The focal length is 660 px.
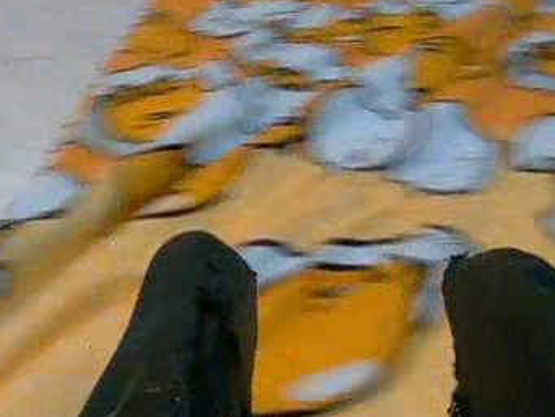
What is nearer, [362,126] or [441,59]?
[362,126]

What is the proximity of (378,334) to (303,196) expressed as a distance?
14.3 centimetres

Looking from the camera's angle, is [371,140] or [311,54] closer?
[371,140]

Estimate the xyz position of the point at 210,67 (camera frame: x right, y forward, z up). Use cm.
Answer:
(-7.2, 72.1, 15.2)

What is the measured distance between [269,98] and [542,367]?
56.9cm

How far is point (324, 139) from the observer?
21.85 inches

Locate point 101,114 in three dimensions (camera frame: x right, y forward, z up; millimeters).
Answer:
(-171, 653, 91)

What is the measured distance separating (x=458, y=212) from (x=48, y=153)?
1.203 ft

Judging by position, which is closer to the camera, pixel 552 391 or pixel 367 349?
pixel 552 391

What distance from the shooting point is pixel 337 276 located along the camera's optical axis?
1.332ft

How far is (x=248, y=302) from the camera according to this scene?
9.8 cm

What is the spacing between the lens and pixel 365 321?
0.375 meters

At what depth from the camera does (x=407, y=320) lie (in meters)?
0.376

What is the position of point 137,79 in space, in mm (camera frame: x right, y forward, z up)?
(-149, 711, 137)

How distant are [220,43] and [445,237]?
46.5cm

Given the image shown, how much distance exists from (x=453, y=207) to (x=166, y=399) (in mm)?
422

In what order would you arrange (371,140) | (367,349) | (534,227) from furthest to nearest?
1. (371,140)
2. (534,227)
3. (367,349)

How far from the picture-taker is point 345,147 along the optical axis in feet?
1.785

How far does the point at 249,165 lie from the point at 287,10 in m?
0.454

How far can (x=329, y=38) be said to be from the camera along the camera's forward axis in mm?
799

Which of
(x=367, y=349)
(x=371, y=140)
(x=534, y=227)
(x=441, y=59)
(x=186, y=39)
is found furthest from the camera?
(x=186, y=39)

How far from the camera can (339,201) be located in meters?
0.476

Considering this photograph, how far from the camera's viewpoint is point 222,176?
0.508 meters
